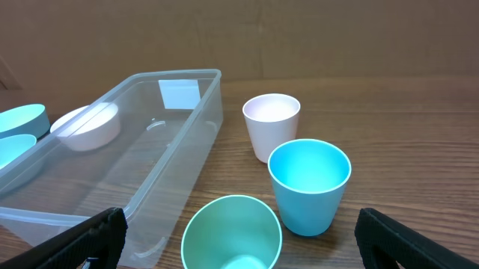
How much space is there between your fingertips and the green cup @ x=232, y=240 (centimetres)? 15.2
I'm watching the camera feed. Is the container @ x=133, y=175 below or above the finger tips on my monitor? Above.
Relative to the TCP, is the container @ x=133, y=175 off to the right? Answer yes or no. No.
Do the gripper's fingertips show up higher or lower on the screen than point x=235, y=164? Lower.
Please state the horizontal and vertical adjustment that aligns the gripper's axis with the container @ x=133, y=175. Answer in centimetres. 16.4 left, 14.6 down
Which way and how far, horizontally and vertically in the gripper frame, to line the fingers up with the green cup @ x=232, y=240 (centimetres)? 0.5 left, 11.7 down
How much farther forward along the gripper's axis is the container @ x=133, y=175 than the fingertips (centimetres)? 24.5
